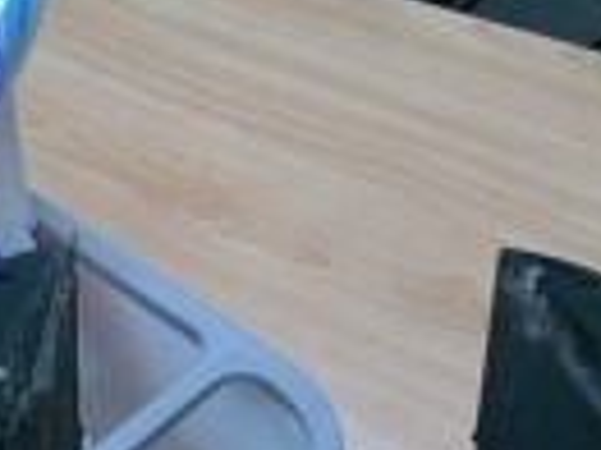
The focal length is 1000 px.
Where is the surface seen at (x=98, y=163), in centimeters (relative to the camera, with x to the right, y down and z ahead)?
(-8.9, -2.7, 43.1)

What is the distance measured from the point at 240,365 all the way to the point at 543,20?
162.2cm

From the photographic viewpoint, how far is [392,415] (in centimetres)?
32.2

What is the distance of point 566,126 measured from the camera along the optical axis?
0.432 meters

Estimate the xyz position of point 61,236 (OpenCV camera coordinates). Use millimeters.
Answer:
(-55, 3, 226)

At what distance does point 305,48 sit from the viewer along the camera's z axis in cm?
48.7

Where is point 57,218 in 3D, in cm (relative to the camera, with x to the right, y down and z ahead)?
(-5.7, -0.2, 23.0)

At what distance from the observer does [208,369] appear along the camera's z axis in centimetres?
19.4

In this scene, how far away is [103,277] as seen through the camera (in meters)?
0.225

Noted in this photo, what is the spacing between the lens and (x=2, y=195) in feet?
0.684

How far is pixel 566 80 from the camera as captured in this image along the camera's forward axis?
0.456 metres

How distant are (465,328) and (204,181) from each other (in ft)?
0.427

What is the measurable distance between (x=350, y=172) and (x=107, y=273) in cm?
20.8

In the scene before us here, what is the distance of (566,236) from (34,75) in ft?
0.863

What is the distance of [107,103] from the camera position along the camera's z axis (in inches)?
18.27

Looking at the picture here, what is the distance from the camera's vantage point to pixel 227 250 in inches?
15.19
